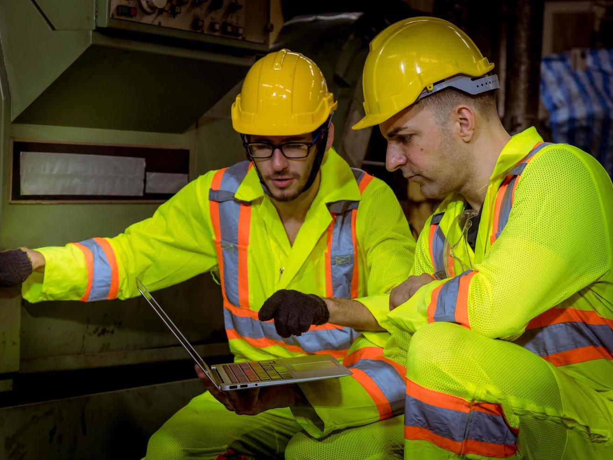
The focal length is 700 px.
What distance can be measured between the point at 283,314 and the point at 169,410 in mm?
1122

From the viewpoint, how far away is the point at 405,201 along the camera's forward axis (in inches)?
144

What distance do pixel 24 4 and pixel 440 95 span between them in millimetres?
1340

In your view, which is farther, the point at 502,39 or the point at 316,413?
the point at 502,39

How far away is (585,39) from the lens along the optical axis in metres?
7.60

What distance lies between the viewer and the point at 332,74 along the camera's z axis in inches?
125

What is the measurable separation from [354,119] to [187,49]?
114cm

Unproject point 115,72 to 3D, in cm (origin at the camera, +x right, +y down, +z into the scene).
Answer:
(-62, -51, 226)

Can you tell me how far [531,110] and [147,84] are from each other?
2.78 metres

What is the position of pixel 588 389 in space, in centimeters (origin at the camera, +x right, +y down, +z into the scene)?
(65, 36, 160)

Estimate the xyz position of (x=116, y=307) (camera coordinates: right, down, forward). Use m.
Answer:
(-0.70, 0.28, 2.59)

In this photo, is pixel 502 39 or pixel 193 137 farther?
pixel 502 39

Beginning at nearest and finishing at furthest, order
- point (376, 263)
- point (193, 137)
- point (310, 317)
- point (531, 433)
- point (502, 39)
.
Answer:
point (531, 433)
point (310, 317)
point (376, 263)
point (193, 137)
point (502, 39)

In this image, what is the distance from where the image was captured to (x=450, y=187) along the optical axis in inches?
73.7

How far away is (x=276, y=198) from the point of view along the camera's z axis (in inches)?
86.9

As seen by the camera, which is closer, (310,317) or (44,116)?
(310,317)

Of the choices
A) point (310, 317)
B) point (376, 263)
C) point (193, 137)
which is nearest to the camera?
point (310, 317)

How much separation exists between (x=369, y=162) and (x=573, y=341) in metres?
1.93

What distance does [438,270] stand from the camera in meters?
2.01

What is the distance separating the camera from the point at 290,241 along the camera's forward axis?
91.3 inches

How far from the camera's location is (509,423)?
4.81ft

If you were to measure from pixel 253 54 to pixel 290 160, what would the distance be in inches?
20.3

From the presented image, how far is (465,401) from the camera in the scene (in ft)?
4.79
